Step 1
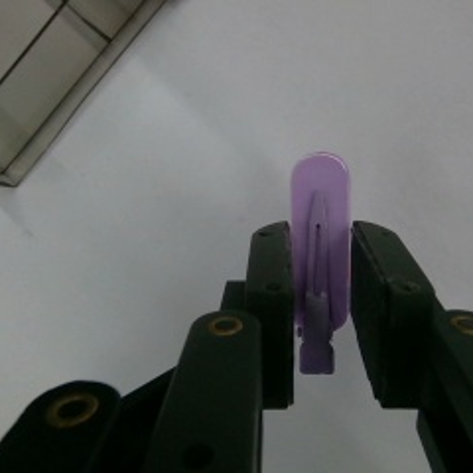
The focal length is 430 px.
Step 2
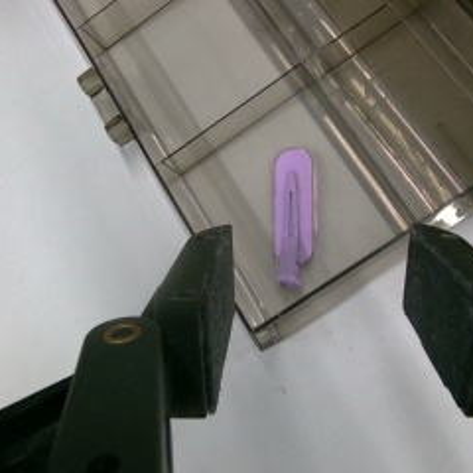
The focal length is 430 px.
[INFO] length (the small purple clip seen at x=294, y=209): 54 mm.
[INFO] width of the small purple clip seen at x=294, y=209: 16 mm.
